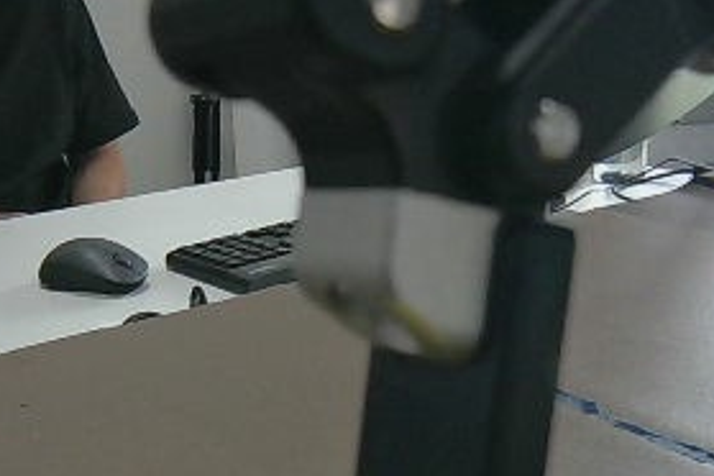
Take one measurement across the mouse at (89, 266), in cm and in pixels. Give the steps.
Actual span ≈ 9.6 cm
Endpoints: (42, 266), (147, 266)
Apparent span = 147 - 42 = 105 px
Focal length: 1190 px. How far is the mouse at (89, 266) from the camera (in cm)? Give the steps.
Distance = focal length × actual span / apparent span = 1190 × 9.6 / 105 = 108.8 cm
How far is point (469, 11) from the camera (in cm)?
12.3
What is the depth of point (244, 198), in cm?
140.2
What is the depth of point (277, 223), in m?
1.225
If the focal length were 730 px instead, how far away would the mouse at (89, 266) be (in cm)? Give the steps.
Distance = focal length × actual span / apparent span = 730 × 9.6 / 105 = 66.7 cm
